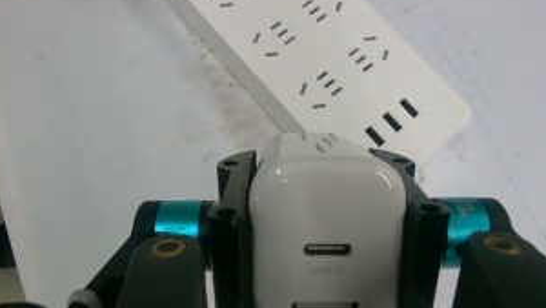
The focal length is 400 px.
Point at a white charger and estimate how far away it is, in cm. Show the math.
Position in the image: (326, 205)
Opposite edges: (253, 263), (399, 263)
Size in the image = 399 - 253 = 146 px
Physical size ≈ 3.2 cm
Depth = focal length · physical size / size in the image = 400 · 3.2 / 146 = 8.8 cm
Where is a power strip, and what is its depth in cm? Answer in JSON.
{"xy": [330, 70], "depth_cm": 23.1}
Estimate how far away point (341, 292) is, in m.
0.09
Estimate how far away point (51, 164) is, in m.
0.24
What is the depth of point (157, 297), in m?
0.06
